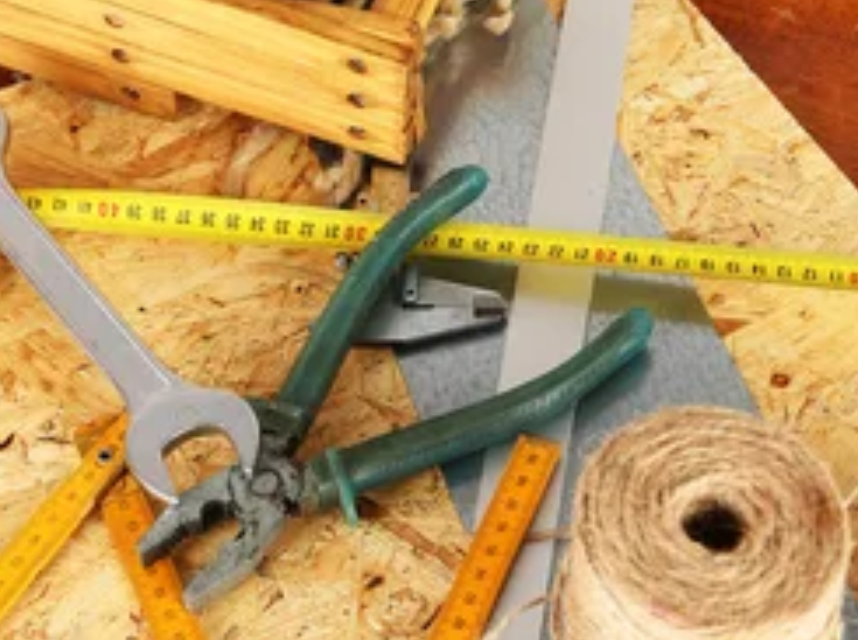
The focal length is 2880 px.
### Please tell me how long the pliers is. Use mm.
204 mm

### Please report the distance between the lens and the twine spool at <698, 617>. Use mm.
892 mm

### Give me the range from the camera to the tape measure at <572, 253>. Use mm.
1145 mm

